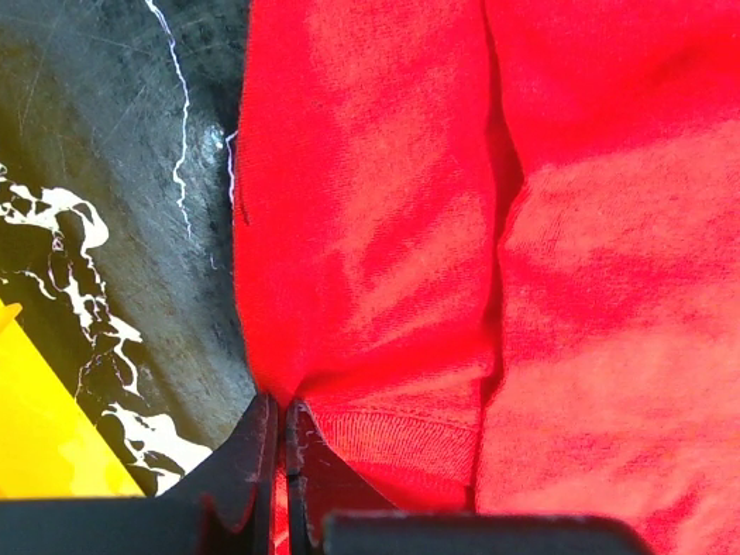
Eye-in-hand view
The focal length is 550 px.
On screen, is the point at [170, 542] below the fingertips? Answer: yes
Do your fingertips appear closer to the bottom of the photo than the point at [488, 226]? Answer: yes
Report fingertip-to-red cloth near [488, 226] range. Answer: 70 millimetres
